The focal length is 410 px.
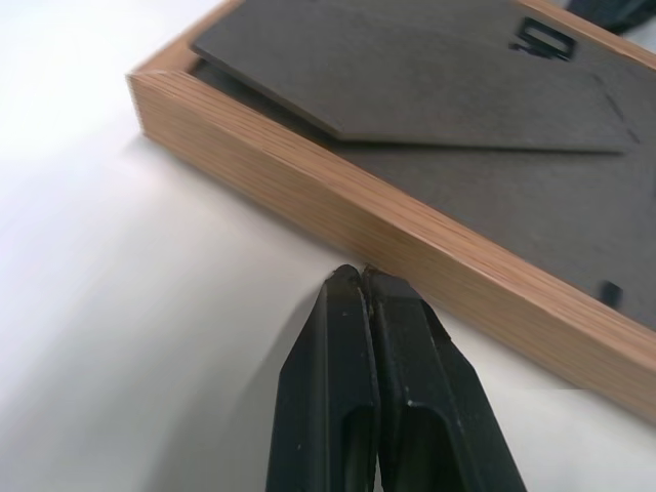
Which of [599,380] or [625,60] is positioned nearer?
[599,380]

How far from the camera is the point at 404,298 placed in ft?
0.253

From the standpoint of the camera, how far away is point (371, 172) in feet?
0.311

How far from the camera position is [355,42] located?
0.109 m

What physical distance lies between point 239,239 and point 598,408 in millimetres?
106

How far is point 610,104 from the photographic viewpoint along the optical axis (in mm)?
130

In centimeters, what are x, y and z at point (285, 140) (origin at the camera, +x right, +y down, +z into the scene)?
(-0.9, -2.4, 9.0)

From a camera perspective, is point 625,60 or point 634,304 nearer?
point 634,304

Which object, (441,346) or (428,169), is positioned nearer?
(441,346)

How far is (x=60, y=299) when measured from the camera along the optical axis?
0.306 feet

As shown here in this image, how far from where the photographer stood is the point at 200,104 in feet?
0.293

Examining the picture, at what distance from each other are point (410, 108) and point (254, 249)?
5.4 cm

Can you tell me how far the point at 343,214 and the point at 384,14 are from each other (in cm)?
7.7

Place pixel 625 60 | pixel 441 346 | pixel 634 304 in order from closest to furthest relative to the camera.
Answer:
pixel 441 346
pixel 634 304
pixel 625 60

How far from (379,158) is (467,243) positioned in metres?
0.029

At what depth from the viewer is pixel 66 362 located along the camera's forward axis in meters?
0.088

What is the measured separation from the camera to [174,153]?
103 mm

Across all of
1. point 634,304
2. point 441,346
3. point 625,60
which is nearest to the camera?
point 441,346

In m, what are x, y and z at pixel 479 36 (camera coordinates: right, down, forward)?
(0.051, -0.071, 0.134)

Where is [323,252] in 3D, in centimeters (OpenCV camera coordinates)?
(-0.1, 0.1, 10.4)

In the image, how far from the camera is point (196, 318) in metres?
0.096

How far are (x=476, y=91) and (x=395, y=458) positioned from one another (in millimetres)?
97

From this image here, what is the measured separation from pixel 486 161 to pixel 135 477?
10.8 cm
